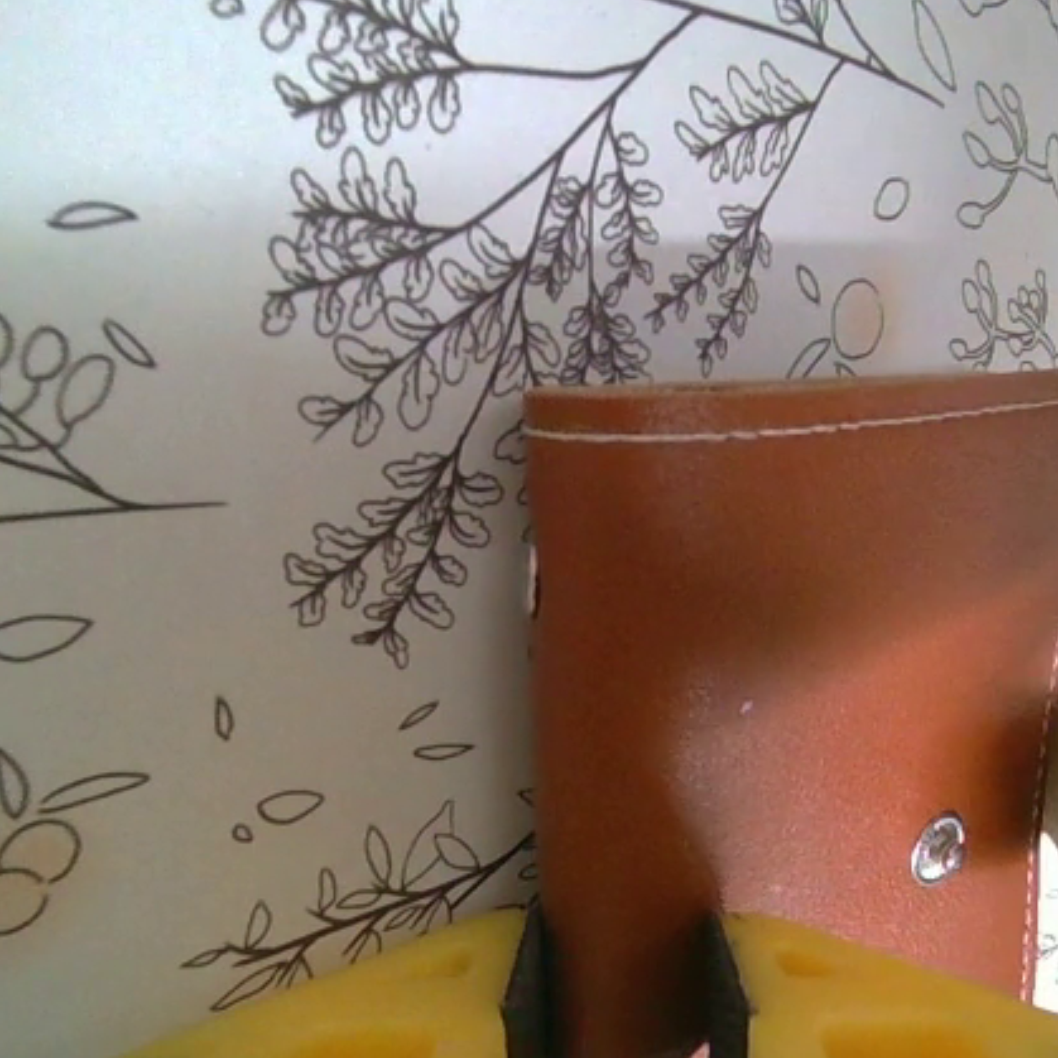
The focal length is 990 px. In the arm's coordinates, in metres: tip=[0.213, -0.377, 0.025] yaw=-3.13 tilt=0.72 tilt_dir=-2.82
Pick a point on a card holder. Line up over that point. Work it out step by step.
Card holder: at (801, 647)
Spot straight below the gripper: (626, 957)
Offset right in the picture ≈ 0.013 m
Offset up in the picture ≈ 0.031 m
Picture right, in the arm's axes = (cos(yaw), sin(yaw)) = (cos(-3.13), sin(-3.13)) = (-1.000, -0.012)
Picture up, in the arm's axes = (-sin(yaw), cos(yaw)) = (0.012, -1.000)
Move = offset right · picture right + offset up · picture up = 0.013 · (-1.000, -0.012) + 0.031 · (0.012, -1.000) = (-0.013, -0.031) m
New position = tip + move = (0.213, -0.377) + (-0.013, -0.031) = (0.200, -0.408) m
Distance to move = √((-0.013)² + (-0.031)²) = 0.034 m
Lined up already (within 0.02 m)? 0.034 ≥ 0.02, so no
